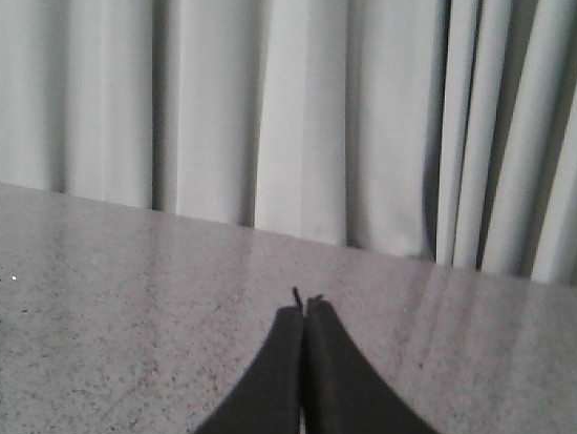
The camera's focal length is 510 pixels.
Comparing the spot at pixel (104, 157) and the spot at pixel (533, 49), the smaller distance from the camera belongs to the spot at pixel (533, 49).
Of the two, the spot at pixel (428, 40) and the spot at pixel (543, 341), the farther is the spot at pixel (428, 40).
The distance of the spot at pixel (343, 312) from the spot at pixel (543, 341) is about 183 millimetres.
